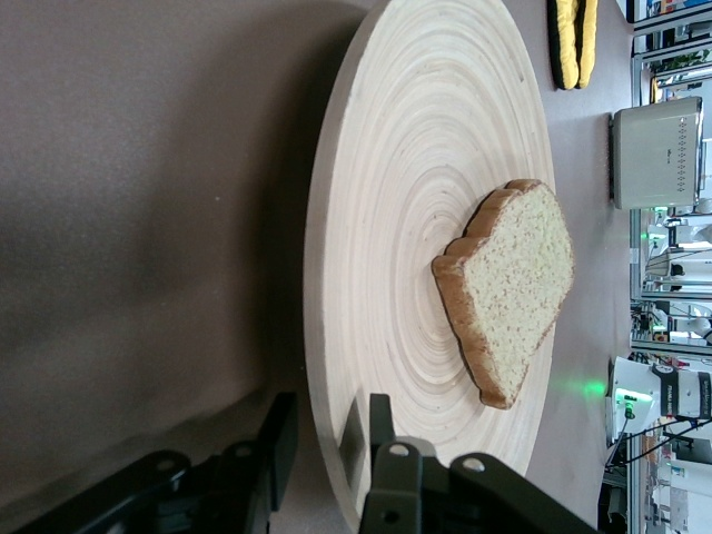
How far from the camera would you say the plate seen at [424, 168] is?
23.1 centimeters
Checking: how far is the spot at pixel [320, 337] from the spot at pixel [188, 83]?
9.0 centimeters
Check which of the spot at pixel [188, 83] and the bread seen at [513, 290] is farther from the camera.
the bread seen at [513, 290]
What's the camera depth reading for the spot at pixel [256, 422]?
16.0 centimeters
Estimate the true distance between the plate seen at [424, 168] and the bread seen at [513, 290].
11.1 centimeters
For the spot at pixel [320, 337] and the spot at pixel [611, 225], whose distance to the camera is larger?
the spot at pixel [611, 225]
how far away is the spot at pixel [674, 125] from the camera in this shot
97.5 centimeters
